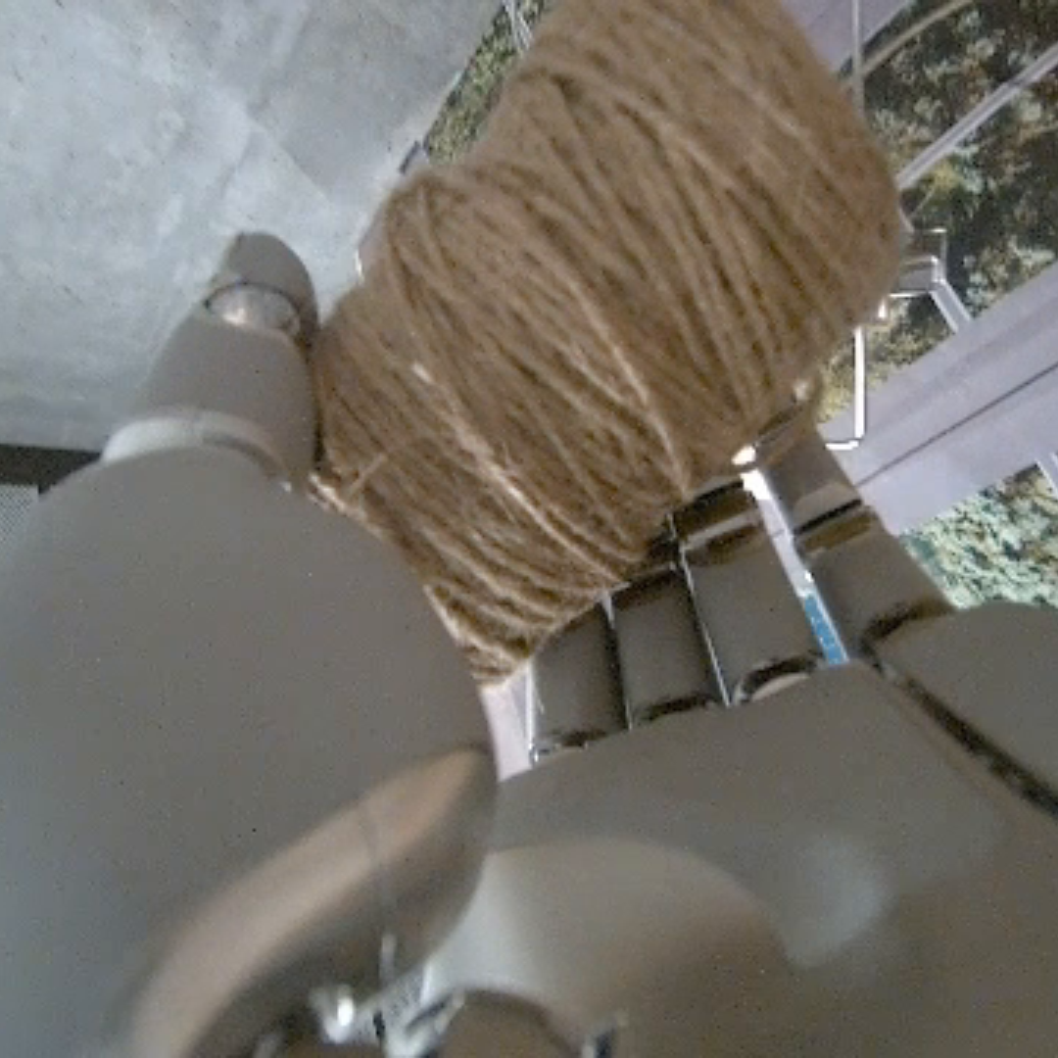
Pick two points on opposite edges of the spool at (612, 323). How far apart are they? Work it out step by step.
True span ≈ 5.5 cm
Opposite edges: (453, 159), (735, 450)
Span in the image = √((735 - 453)² + (450 - 159)²) = 405 px
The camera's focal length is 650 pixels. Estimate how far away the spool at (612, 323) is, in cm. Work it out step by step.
Depth = focal length · true span / span in the image = 650 · 5.5 / 405 = 8.8 cm
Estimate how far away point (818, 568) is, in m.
0.109
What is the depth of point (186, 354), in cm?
8.4
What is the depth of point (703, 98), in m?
0.081
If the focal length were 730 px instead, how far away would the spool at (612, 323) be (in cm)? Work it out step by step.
Depth = focal length · true span / span in the image = 730 · 5.5 / 405 = 9.9 cm
